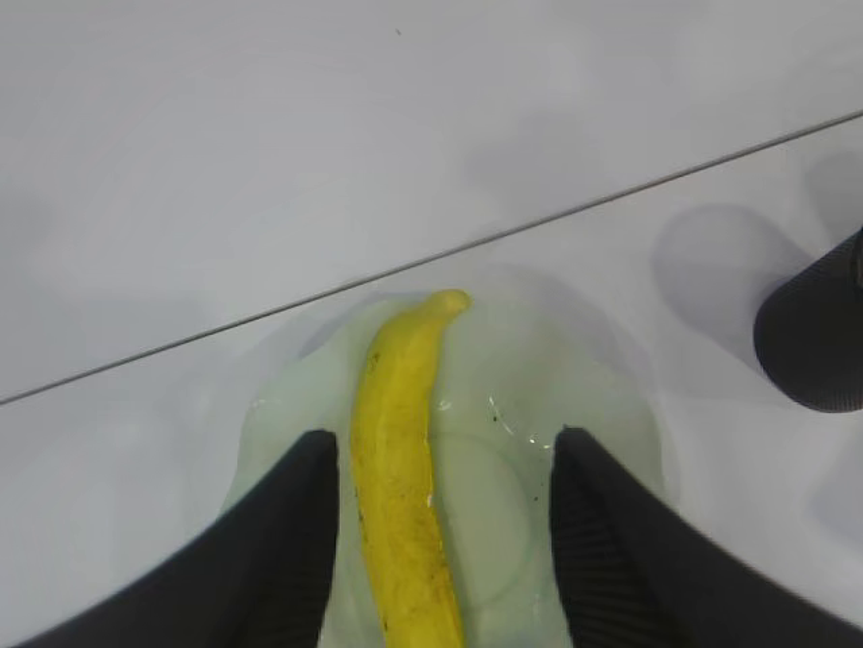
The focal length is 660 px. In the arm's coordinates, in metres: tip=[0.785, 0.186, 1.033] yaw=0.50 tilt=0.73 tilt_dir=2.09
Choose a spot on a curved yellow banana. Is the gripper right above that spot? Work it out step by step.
Curved yellow banana: at (391, 458)
Where the gripper would land: (445, 527)
Offset right in the image ≈ -0.026 m
Offset up in the image ≈ 0.030 m
Image right, in the arm's axes = (cos(yaw), sin(yaw)) = (cos(0.50), sin(0.50)) = (0.878, 0.479)
Image up, in the arm's axes = (-sin(yaw), cos(yaw)) = (-0.479, 0.878)
Move = offset right × image right + offset up × image up = -0.026 × (0.878, 0.479) + 0.030 × (-0.479, 0.878) = (-0.037, 0.014) m
New position = tip + move = (0.785, 0.186) + (-0.037, 0.014) = (0.748, 0.200) m
Distance to move = √((-0.037)² + 0.014²) = 0.040 m
Lined up (within 0.02 m)? 0.040 ≥ 0.02, so no
